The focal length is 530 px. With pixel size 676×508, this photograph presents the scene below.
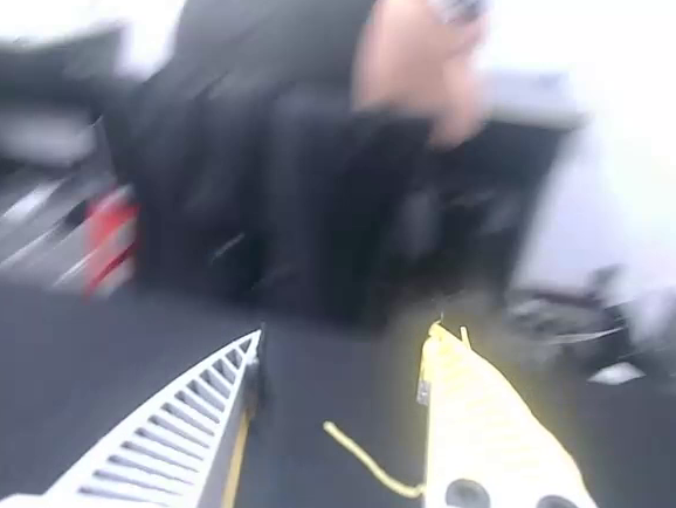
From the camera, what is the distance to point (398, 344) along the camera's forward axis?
1.806ft

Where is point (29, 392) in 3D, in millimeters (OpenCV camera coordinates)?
(-269, 121, 462)

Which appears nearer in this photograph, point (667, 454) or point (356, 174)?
point (667, 454)

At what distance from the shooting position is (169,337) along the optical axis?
534mm

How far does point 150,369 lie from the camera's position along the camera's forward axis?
1.615 feet

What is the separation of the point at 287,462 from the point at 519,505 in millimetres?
366

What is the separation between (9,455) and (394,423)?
0.31 meters

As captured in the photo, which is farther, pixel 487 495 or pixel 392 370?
pixel 392 370

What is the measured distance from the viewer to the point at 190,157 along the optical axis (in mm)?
693

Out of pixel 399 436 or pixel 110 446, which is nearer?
pixel 110 446

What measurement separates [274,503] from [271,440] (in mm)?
55

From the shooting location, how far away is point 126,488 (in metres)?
0.08

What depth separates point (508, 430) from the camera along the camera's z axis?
9.1 cm

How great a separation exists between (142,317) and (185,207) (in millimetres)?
210

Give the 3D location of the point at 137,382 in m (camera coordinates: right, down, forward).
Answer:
(-0.181, 0.116, 0.478)

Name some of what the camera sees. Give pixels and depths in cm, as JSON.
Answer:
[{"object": "dark chair", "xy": [297, 191], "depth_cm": 66.1}]

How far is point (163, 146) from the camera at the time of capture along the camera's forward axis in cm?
70.0

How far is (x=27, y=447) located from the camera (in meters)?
0.41
